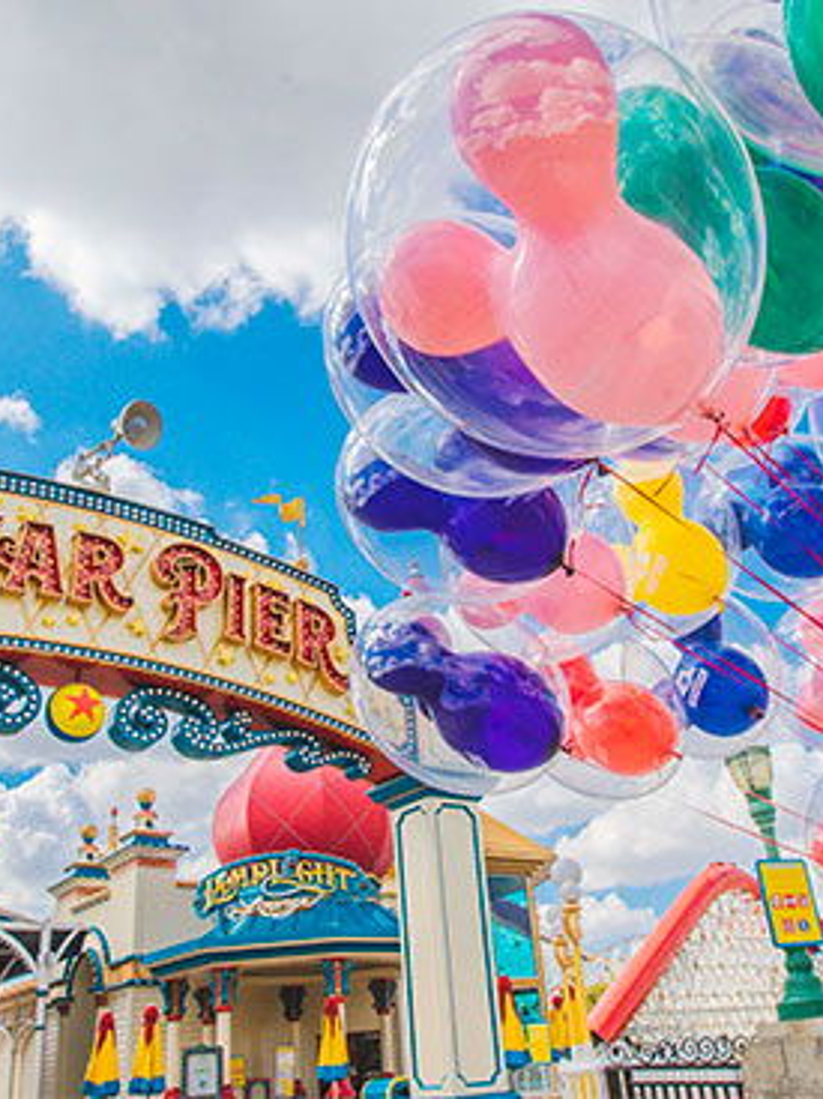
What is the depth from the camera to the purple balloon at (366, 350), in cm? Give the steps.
Opposite edges: (350, 315), (399, 393)
Actual size across the line of sight ≈ 23.8 cm
Apparent size = √((399 - 350)² + (393 - 315)²) = 92 px
Focal length ≈ 960 px
Depth = focal length × actual size / apparent size = 960 × 23.8 / 92 = 248.3 cm
